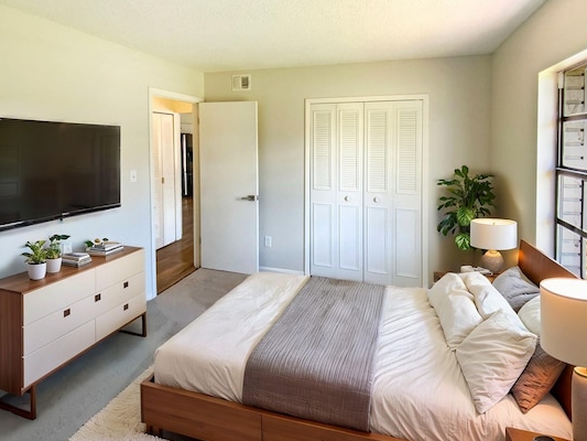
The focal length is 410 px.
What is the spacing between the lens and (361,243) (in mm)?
4719

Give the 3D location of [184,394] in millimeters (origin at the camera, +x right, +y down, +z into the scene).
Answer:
(-548, 870, 2041)

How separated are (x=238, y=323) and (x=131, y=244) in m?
1.99

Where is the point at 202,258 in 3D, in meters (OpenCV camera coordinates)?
(-1.17, 0.49, 5.23)

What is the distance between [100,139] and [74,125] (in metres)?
0.30

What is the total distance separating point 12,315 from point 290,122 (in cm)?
340

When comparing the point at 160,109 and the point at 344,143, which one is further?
the point at 160,109

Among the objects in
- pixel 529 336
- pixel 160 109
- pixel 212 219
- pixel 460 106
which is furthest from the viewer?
pixel 160 109

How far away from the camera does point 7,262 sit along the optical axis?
8.53 ft

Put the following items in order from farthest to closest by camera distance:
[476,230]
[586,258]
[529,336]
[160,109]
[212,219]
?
[160,109]
[212,219]
[476,230]
[586,258]
[529,336]

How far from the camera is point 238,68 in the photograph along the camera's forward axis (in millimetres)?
4791

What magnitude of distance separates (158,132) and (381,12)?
4.34 meters

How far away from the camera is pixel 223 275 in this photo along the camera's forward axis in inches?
197

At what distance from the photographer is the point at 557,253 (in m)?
2.84

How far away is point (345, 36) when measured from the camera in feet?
11.5

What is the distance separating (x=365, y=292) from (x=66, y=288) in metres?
1.99

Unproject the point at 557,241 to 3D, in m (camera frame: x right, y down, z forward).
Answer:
(1.77, 0.14, 2.84)

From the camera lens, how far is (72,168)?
3.01m

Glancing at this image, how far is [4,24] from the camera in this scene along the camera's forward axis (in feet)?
8.43

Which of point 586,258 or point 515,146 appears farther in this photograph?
point 515,146

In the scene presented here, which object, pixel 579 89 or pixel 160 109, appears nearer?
pixel 579 89

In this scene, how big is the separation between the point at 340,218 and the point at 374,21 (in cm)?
220

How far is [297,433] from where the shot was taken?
1848 millimetres
